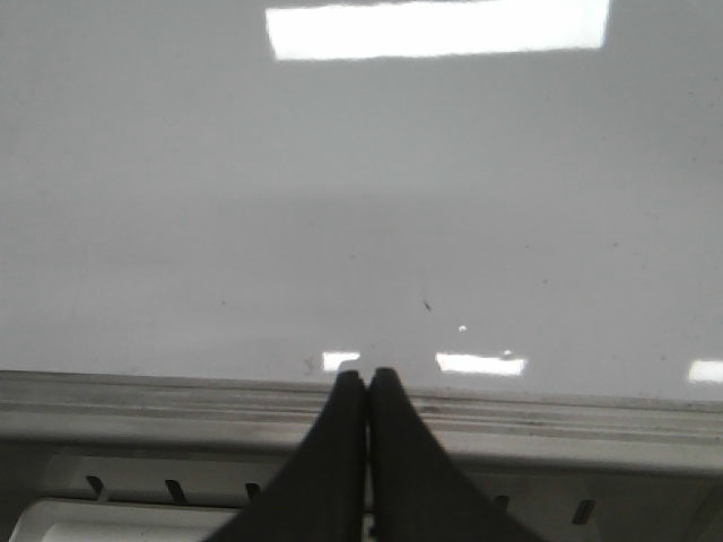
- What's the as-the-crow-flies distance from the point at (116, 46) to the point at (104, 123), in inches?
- 1.0 in
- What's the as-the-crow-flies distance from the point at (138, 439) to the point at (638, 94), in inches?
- 7.4 in
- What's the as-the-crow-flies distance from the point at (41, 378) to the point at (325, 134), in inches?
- 4.6 in
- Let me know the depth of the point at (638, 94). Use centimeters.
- 17.9 cm
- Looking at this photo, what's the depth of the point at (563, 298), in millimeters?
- 173 mm
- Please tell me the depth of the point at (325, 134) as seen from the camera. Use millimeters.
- 181 mm
